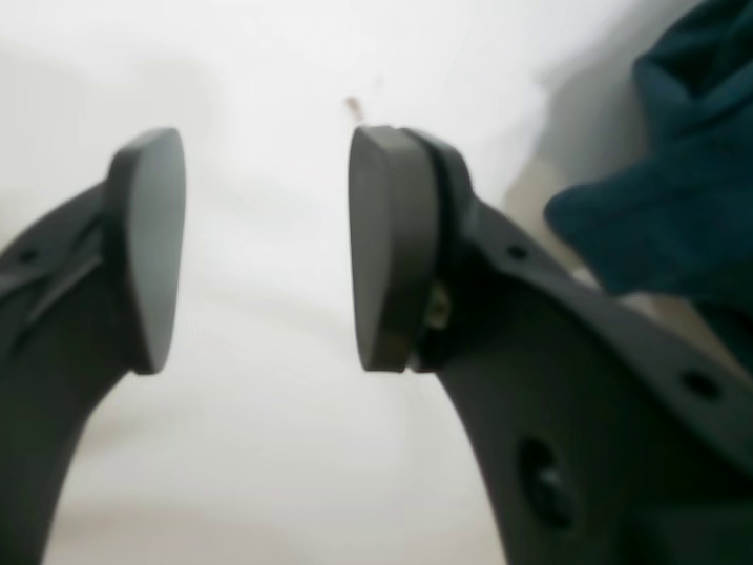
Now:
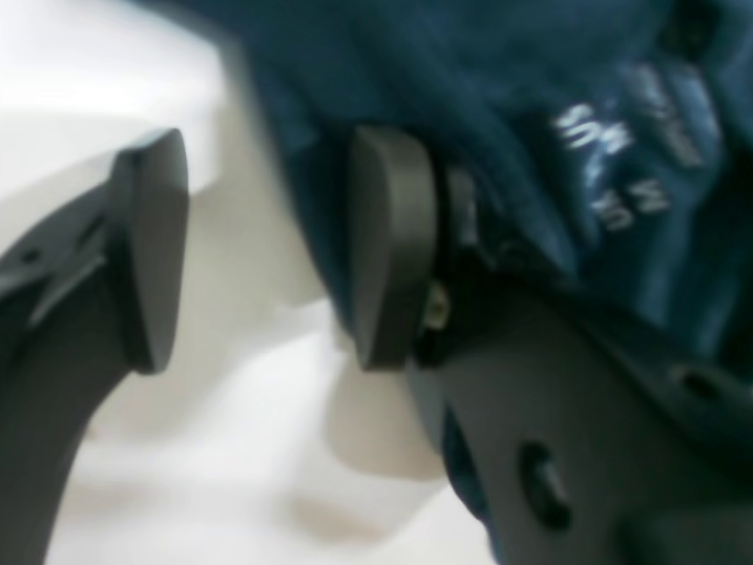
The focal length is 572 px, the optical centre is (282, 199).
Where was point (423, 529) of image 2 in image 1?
hidden
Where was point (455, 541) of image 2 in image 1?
hidden
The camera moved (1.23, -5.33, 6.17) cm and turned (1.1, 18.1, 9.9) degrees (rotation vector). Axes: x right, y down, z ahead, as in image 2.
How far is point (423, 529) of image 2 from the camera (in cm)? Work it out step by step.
In image 1: hidden, so can't triangulate
Estimated depth ≈ 15.4 cm
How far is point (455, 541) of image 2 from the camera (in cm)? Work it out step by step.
In image 1: hidden, so can't triangulate
Estimated depth ≈ 15.7 cm
